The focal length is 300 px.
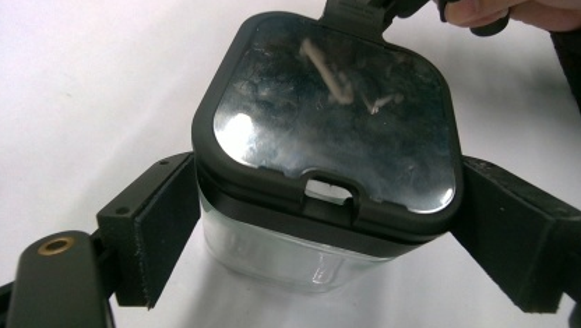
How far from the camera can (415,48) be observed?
27.3 centimetres

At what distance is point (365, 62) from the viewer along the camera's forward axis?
0.089m

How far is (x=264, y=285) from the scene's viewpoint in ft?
0.459

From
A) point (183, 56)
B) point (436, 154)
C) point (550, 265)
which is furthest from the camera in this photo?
point (183, 56)

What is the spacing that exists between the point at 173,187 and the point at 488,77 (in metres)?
0.294

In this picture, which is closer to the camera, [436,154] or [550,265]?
[550,265]

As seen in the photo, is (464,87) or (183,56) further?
(464,87)

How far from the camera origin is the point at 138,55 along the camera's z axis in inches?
7.97

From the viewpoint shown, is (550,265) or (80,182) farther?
(80,182)

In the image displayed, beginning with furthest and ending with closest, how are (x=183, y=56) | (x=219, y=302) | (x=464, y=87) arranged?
(x=464, y=87), (x=183, y=56), (x=219, y=302)

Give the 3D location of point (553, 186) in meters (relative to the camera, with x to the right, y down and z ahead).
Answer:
(0.186, 0.016, 0.213)

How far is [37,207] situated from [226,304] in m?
0.099

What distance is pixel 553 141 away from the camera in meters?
0.241

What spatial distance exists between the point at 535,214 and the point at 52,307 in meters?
0.094

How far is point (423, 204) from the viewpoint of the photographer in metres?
0.078

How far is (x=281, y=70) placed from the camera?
0.080 metres

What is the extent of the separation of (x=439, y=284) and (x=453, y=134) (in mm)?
100

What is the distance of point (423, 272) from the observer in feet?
0.521

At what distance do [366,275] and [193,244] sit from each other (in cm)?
8.7

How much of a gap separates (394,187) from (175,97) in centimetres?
15.6

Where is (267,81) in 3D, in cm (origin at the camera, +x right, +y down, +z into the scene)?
(-0.6, -2.1, 7.6)

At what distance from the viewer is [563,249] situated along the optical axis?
6.4 cm

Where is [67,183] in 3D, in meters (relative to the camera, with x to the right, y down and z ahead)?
(-0.109, 0.010, 0.147)
